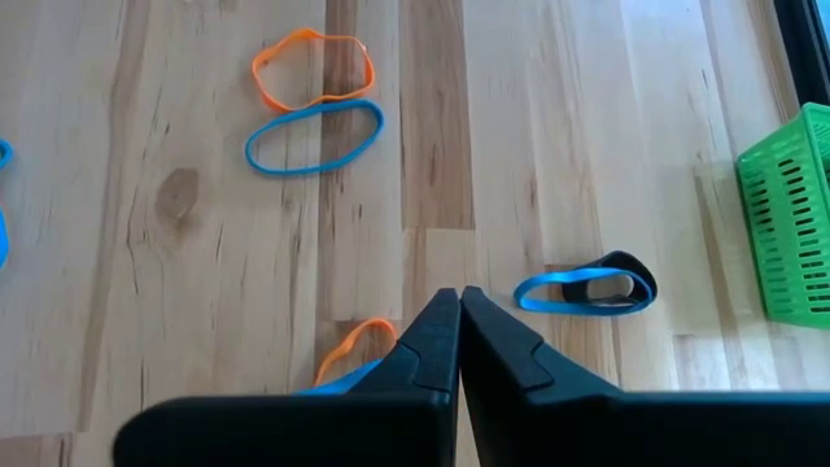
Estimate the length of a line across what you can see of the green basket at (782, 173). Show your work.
True size ≈ 13.2 cm
Edges: (783, 126), (783, 321)
Size in pixels = 321 − 126 = 195 px
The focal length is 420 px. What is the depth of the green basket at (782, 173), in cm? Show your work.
Depth = focal length × true size ÷ size in pixels = 420 × 13.2 ÷ 195 = 28.4 cm
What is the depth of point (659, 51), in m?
0.33
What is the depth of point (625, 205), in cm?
28.0
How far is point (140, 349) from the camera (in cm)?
17.9
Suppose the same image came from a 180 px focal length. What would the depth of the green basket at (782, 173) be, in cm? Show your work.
Depth = focal length × true size ÷ size in pixels = 180 × 13.2 ÷ 195 = 12.2 cm
